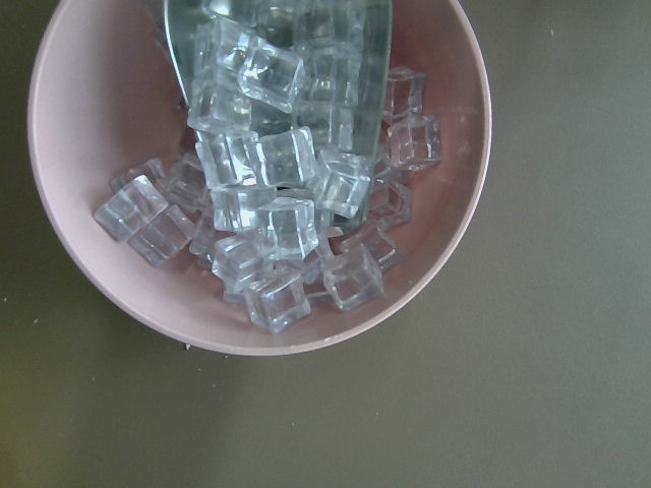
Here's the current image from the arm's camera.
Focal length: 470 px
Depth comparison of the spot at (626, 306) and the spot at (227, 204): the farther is the spot at (626, 306).
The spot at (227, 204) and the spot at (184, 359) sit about 134mm from each other.
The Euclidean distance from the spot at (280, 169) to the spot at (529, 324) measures 197mm.
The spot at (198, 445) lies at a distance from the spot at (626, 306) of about 289mm.
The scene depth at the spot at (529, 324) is 301mm.
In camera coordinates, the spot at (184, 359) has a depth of 302mm.
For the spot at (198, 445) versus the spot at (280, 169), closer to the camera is the spot at (280, 169).
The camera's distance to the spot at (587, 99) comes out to 297mm.
